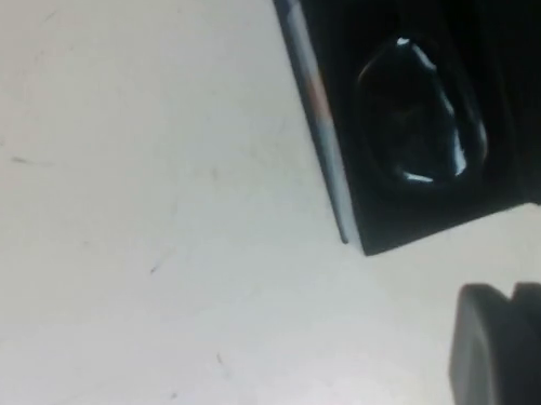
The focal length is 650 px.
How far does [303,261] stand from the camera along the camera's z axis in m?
0.283

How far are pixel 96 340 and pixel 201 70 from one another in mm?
123

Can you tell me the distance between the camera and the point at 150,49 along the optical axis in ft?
0.878

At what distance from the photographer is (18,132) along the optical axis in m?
0.268

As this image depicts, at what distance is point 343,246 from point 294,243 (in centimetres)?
2.1

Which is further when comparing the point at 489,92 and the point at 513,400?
the point at 489,92

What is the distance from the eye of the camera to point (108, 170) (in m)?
0.273

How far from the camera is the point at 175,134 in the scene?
0.273m

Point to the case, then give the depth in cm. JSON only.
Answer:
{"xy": [395, 219], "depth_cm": 26.0}

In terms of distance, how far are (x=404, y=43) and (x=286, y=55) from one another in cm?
4.9

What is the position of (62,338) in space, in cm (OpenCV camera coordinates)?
(-8.9, 5.8, 28.0)

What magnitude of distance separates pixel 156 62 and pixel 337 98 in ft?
0.249

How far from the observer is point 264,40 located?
270mm

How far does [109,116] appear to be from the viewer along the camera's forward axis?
0.270 m

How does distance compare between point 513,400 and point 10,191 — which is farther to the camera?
point 10,191

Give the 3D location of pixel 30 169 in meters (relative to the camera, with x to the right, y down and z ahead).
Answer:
(-0.099, -0.014, 0.271)

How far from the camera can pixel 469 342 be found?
11.5cm
